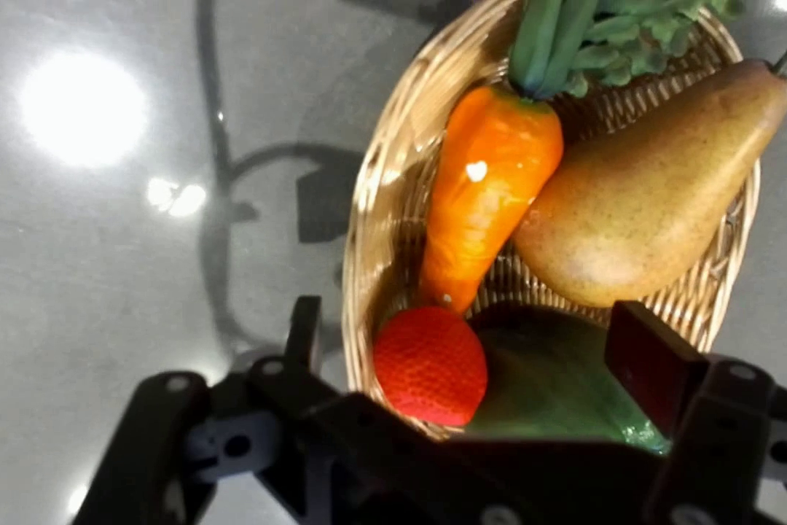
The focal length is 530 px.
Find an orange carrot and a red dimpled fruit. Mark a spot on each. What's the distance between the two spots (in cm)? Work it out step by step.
Orange carrot: pixel (485, 182), depth ≈ 18.8 cm
Red dimpled fruit: pixel (431, 364), depth ≈ 19.2 cm
Offset across the image ≈ 6.7 cm
Depth offset = 19.2 - 18.8 = 0.4 cm
Straight-line distance = √(offset across the image² + depth offset²) = √(6.7² + 0.4²) = 6.7 cm
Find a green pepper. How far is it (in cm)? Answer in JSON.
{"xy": [544, 372], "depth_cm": 20.2}
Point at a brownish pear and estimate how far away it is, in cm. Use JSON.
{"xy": [631, 211], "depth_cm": 18.8}
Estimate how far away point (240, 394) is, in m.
0.113
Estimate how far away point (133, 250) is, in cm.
22.4
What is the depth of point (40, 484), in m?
0.256
